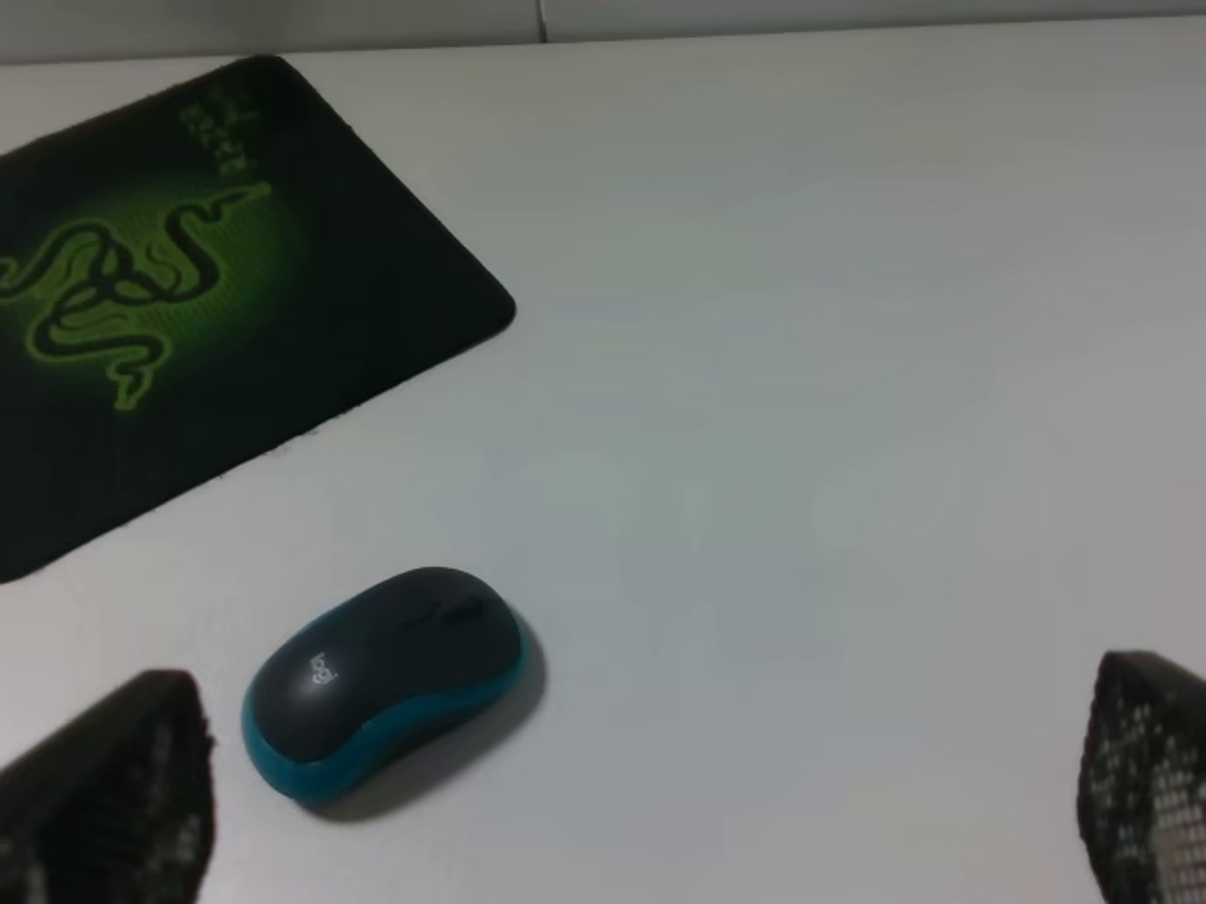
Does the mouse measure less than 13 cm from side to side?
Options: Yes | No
Yes
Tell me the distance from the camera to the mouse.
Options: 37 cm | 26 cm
37 cm
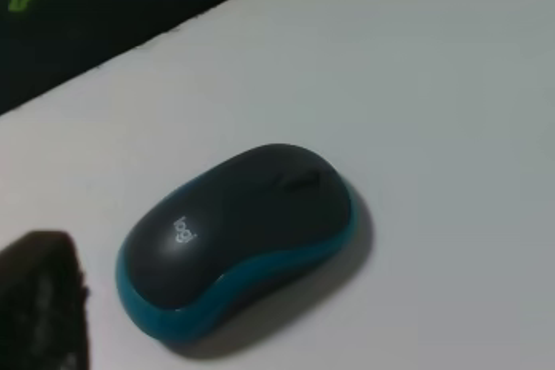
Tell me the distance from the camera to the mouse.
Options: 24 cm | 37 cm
37 cm
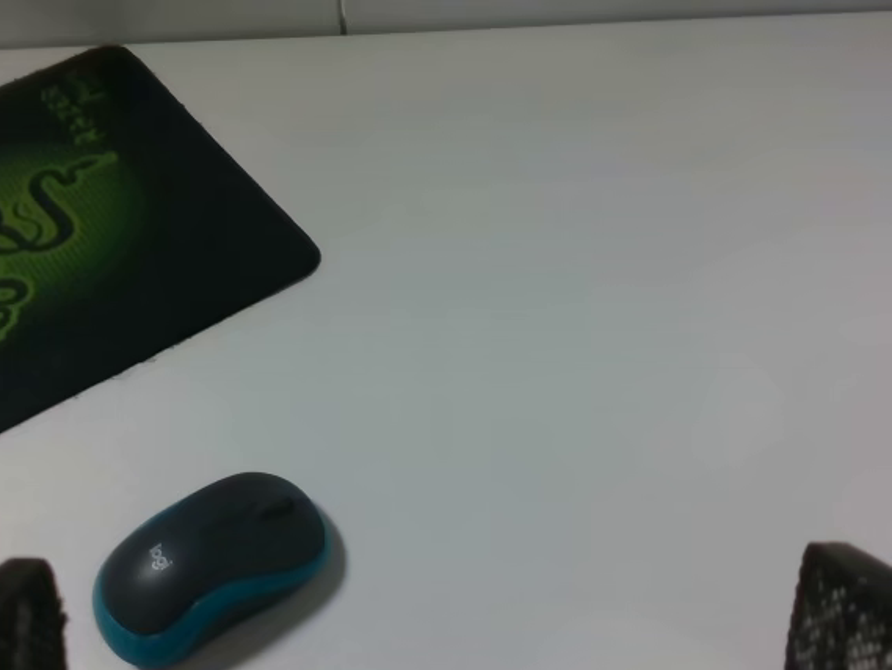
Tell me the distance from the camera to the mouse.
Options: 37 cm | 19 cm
37 cm
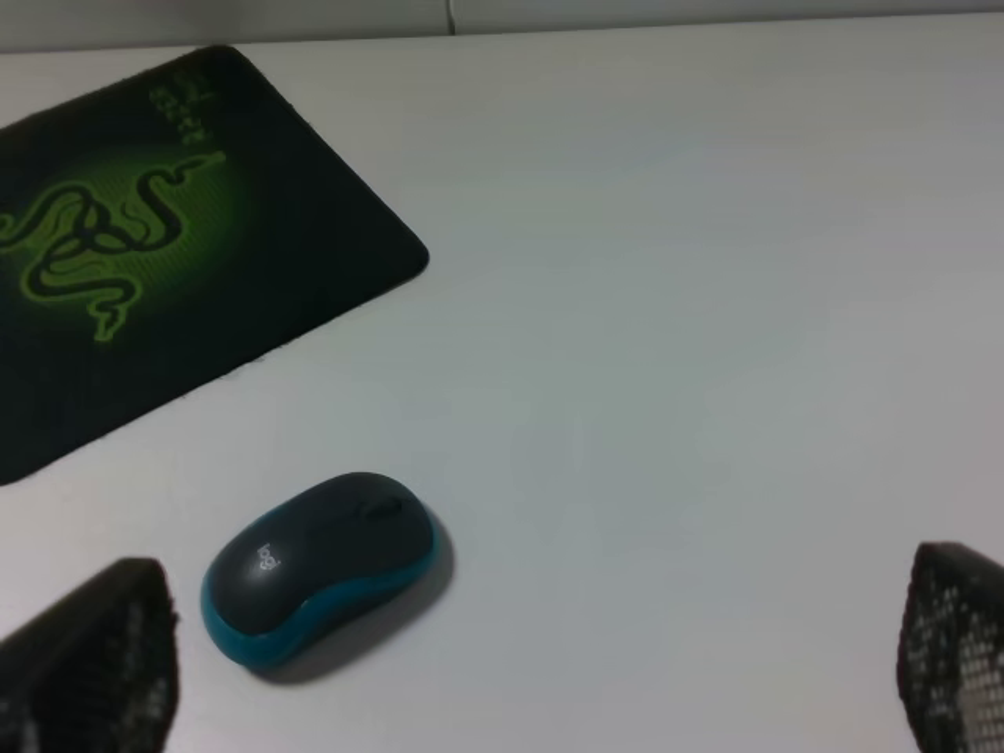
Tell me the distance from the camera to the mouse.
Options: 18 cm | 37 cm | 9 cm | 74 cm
37 cm
